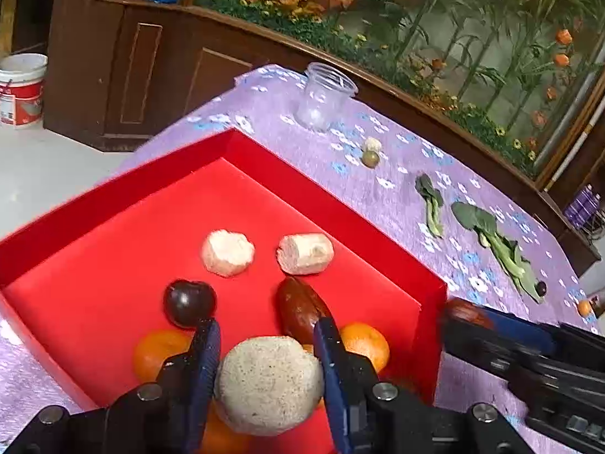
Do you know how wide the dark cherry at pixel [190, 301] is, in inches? 1.1 in
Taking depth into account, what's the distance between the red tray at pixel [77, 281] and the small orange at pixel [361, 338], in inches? 6.6 in
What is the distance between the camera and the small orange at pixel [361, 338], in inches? 7.4 in
